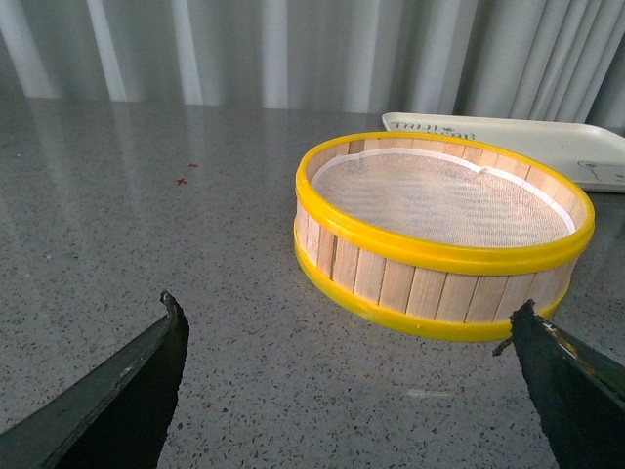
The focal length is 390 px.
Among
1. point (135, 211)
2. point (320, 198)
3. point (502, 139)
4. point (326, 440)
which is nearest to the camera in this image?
point (326, 440)

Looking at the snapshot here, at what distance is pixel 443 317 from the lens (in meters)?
0.24

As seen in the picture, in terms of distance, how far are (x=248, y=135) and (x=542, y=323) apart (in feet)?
1.84

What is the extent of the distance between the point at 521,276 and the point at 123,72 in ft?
2.36

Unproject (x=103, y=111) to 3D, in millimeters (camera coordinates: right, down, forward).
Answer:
(-372, -229, 688)

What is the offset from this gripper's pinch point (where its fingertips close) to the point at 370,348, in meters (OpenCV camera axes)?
(0.026, 0.044, 0.134)

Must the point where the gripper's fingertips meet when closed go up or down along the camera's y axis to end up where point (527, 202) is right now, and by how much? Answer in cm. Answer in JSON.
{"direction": "up", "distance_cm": 5.5}

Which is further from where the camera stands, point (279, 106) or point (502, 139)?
point (279, 106)

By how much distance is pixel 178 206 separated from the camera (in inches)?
15.09

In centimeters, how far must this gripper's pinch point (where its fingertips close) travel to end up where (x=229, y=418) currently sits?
12.3

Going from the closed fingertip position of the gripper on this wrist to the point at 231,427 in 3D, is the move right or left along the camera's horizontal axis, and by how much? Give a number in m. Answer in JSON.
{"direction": "left", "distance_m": 0.048}

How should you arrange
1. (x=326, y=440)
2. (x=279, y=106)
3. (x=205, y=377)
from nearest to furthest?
(x=326, y=440), (x=205, y=377), (x=279, y=106)

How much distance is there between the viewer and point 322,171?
1.153 feet

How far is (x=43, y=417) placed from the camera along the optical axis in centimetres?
6.3

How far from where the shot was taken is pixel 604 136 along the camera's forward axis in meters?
0.67

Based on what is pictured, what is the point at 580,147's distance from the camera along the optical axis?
2.062 ft

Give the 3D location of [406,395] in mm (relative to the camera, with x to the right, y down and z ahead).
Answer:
(51, 83, 208)

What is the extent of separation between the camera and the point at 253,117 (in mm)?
695

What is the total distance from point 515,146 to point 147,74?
652 mm

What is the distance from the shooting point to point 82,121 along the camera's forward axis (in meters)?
0.63

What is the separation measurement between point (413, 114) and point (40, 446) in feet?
2.37

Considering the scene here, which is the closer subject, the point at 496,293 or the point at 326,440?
the point at 326,440

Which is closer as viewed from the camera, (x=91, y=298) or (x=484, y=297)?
(x=484, y=297)

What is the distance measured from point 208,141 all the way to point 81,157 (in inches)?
6.47

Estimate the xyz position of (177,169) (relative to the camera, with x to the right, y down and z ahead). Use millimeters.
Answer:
(-161, -85, 464)

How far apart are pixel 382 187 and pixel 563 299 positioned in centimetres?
17.4

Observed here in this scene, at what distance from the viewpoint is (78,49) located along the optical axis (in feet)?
2.26
